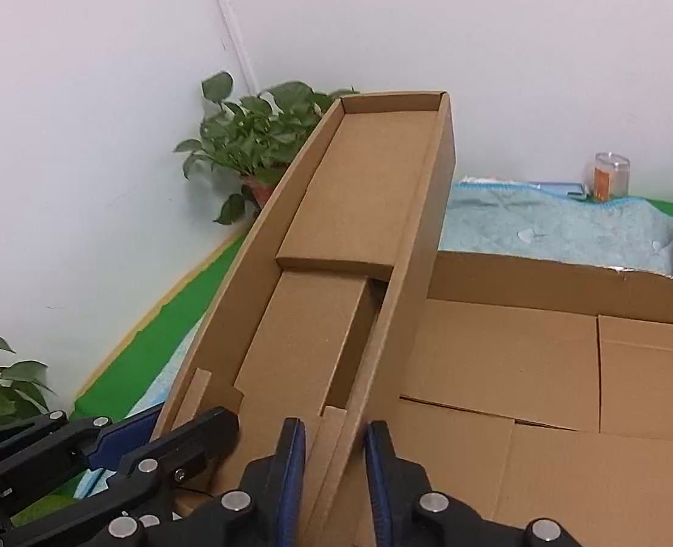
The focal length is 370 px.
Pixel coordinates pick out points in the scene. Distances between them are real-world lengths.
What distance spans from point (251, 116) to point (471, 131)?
524 mm

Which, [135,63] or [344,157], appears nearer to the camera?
[344,157]

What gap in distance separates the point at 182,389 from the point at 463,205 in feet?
2.448

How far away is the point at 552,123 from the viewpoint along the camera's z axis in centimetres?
72.8

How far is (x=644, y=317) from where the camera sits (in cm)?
36.7

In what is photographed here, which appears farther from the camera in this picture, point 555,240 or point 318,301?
point 555,240

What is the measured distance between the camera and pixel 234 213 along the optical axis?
983mm

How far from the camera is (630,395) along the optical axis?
0.296m

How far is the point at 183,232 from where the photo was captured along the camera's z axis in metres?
0.862

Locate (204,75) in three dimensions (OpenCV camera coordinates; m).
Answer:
(-0.333, -0.525, 0.824)

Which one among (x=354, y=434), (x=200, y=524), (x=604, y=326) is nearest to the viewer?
(x=200, y=524)

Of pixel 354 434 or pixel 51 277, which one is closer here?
pixel 354 434

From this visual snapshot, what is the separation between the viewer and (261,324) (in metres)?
0.188

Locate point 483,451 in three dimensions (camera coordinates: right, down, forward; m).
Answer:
(0.143, 0.167, 0.309)

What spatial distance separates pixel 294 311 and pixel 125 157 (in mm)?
719

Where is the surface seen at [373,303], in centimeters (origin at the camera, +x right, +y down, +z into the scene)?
(1.8, 1.5, 18.5)

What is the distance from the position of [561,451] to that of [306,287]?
0.295 metres

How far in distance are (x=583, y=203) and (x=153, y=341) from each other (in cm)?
94.8

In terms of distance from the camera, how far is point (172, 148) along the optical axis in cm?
79.3

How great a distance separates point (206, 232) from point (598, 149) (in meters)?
1.006

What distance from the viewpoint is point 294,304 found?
0.622 feet

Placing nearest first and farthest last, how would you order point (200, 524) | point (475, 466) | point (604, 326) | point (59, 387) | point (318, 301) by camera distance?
point (200, 524)
point (318, 301)
point (475, 466)
point (604, 326)
point (59, 387)

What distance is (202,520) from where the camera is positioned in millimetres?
61
